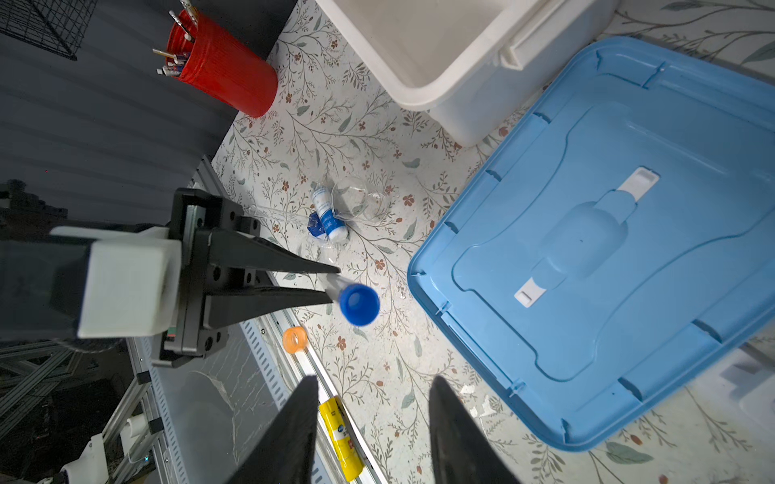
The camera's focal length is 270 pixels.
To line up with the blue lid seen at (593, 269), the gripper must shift right.
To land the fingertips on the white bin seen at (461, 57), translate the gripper 6 centimeters to the right, 11 centimeters up and 15 centimeters forward.
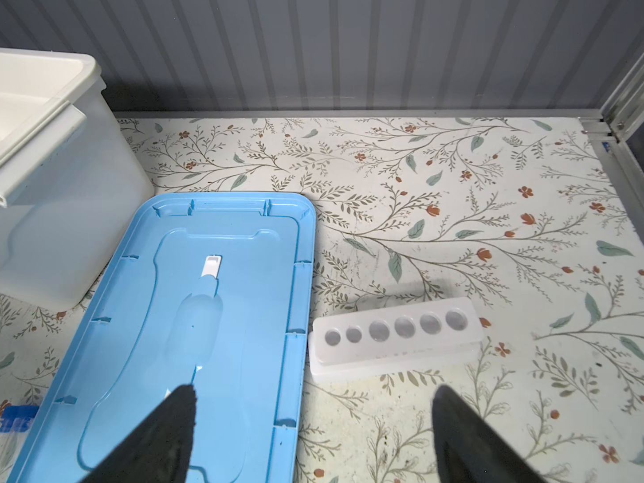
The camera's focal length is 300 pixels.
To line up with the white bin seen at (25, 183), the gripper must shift left.
